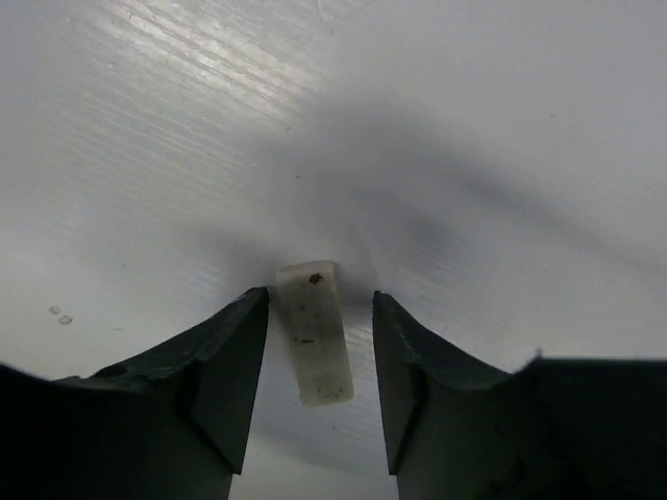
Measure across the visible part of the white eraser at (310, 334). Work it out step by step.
Real size ≈ 1.9 cm
Edges: (290, 338), (342, 329)
Apparent size = √((342 − 290)² + (338 − 329)²) = 53 px
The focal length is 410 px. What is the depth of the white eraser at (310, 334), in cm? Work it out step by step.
Depth = focal length × real size / apparent size = 410 × 1.9 / 53 = 14.7 cm
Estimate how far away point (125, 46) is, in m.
0.125
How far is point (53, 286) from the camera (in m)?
0.144
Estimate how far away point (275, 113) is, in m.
0.133
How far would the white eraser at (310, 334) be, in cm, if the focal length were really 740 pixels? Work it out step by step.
Depth = focal length × real size / apparent size = 740 × 1.9 / 53 = 26.5 cm
